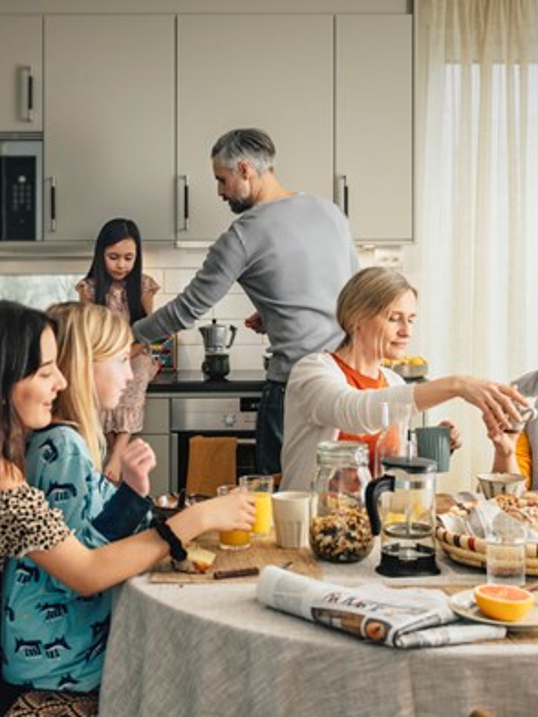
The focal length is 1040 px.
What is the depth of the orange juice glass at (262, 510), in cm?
197.1
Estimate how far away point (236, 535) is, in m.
1.875
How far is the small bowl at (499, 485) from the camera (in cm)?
205.1
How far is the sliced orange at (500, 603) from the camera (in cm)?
142.9
